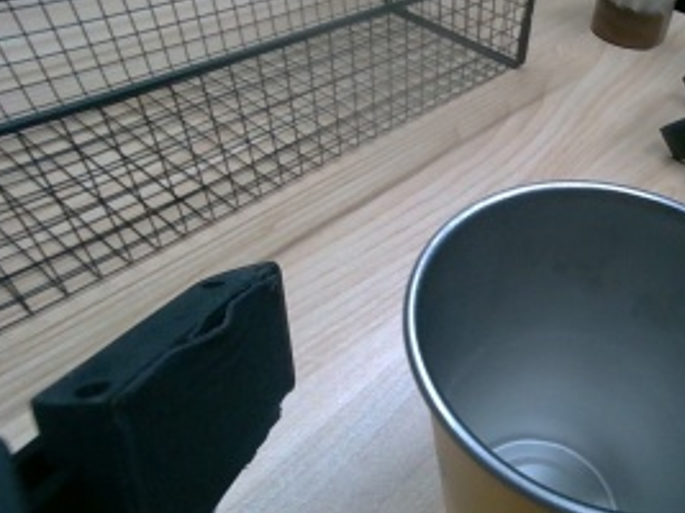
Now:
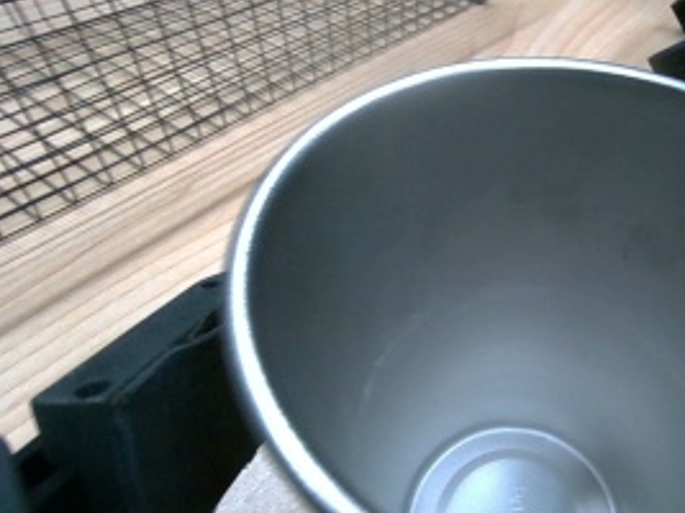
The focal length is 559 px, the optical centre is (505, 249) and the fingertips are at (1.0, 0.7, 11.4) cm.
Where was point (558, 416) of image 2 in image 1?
[573, 433]
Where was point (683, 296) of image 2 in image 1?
[669, 342]
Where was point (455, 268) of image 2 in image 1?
[508, 313]
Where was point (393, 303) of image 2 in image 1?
[466, 337]
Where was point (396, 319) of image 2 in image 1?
[466, 348]
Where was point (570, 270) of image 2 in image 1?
[589, 318]
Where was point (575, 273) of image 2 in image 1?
[593, 320]
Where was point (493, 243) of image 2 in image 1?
[536, 297]
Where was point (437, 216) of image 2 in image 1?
[500, 278]
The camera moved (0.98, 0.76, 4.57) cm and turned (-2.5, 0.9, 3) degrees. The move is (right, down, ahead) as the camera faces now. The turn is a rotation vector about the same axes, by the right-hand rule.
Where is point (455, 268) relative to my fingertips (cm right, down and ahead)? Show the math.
Match in image 1: (508, 313)
Lens distortion: small
With the camera's turn undone = (508, 313) rotated by (2.5, -0.9, -3) degrees = (502, 288)
Parallax in x = 502 - 455 = 47 px
Pixels from centre = 502 - 505 = -3 px
Depth = (focal length * move right - pixels from centre * move ahead) / parallax = (559 * 0.98 - (-3) * 4.57) / 47 = (547.82 - (-13.71)) / 47 = 561.53 / 47 = 11.9 cm
Right of the camera = (x - centre x) * depth / focal length = (455 - 505) * 11.9 / 559 = -1.1 cm
Down from the camera = (y - centre y) * depth / focal length = (268 - 249) * 11.9 / 559 = 0.4 cm
From the fingertips = (right, down, depth) - fingertips = (-1.1, 0.4, 11.9) - (1.0, 0.7, 11.4) = (-2.1, -0.3, 0.5) cm
Between the fingers? maybe
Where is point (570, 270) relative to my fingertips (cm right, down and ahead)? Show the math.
Match in image 1: (589, 318)
Lens distortion: small
With the camera's turn undone = (589, 318) rotated by (2.5, -0.9, -3) degrees = (583, 289)
Parallax in y = 289 - 270 = 19 px
Pixels from centre = 289 - 249 = 40 px
Depth = (focal length * move down - pixels from centre * move ahead) / parallax = (559 * 0.76 - 40 * 4.57) / 19 = (424.84 - 182.8) / 19 = 242.04 / 19 = 12.7 cm
Right of the camera = (x - centre x) * depth / focal length = (570 - 505) * 12.7 / 559 = 1.5 cm
Down from the camera = (y - centre y) * depth / focal length = (270 - 249) * 12.7 / 559 = 0.5 cm
From the fingertips = (right, down, depth) - fingertips = (1.5, 0.5, 12.7) - (1.0, 0.7, 11.4) = (0.5, -0.2, 1.3) cm
Between the fingers? maybe
